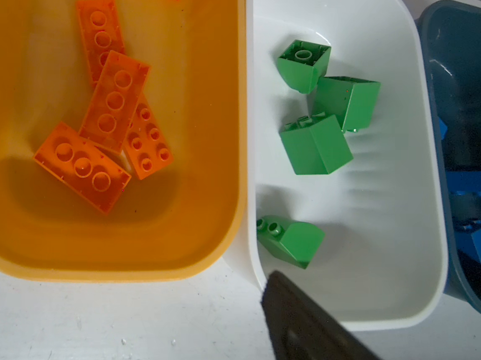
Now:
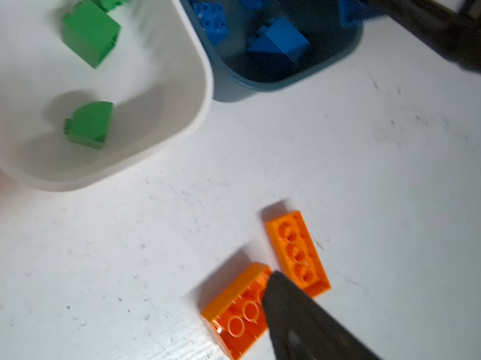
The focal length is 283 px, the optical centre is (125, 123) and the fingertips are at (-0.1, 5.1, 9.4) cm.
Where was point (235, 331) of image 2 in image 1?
out of view
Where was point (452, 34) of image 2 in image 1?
out of view
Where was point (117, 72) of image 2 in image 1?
[311, 188]
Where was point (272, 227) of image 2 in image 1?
out of view
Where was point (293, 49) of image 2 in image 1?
out of view
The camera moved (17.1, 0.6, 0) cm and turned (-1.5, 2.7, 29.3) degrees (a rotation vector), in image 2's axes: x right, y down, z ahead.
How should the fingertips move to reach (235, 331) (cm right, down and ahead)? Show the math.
In image 1: out of view, so can't triangulate
Depth ≈ 21.5 cm
Right of the camera ≈ 8.4 cm
Down from the camera ≈ 14.9 cm
From the fingertips = (right, down, depth) - fingertips = (8.4, 14.9, 21.5) - (-0.1, 5.1, 9.4) = (8.5, 9.8, 12.1) cm
Would the fingertips close on that exact spot? no
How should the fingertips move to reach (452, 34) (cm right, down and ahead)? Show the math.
In image 1: out of view, so can't triangulate
Depth ≈ 14.3 cm
Right of the camera ≈ 16.6 cm
Down from the camera ≈ -4.2 cm
From the fingertips = (right, down, depth) - fingertips = (16.6, -4.2, 14.3) - (-0.1, 5.1, 9.4) = (16.7, -9.3, 4.9) cm
Would the fingertips close on that exact spot? no
